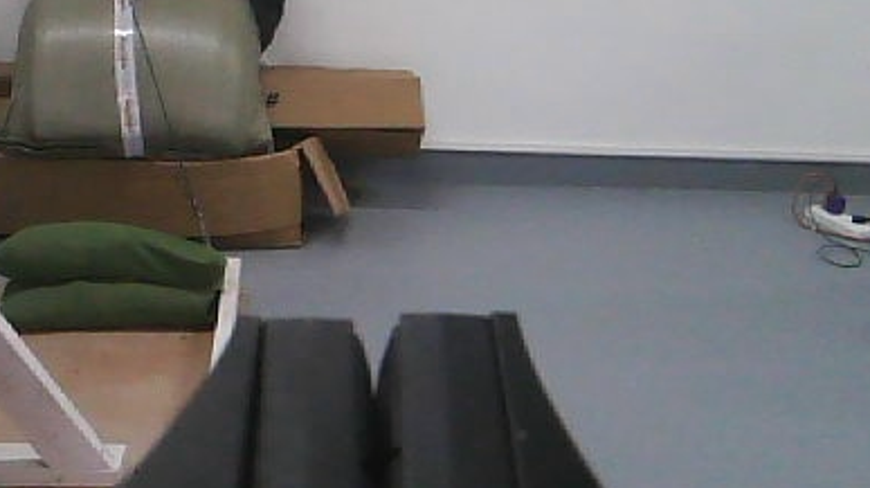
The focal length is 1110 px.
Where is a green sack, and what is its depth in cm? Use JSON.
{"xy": [84, 248], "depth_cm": 219.9}
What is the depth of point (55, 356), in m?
2.095
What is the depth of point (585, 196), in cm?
323.7
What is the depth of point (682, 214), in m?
3.114
